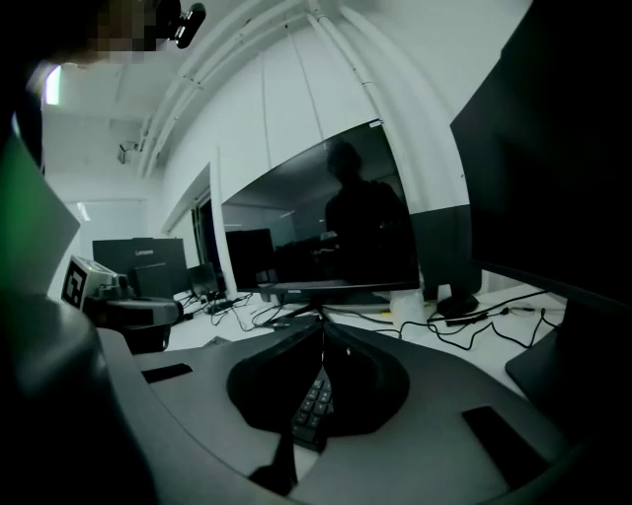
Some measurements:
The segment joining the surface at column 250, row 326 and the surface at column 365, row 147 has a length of 60 cm.
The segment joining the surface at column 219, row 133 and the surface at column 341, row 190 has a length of 127 cm.
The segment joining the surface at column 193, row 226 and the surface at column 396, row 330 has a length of 208 cm.
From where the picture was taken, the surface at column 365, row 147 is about 27 cm away.
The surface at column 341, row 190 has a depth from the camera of 31 cm.
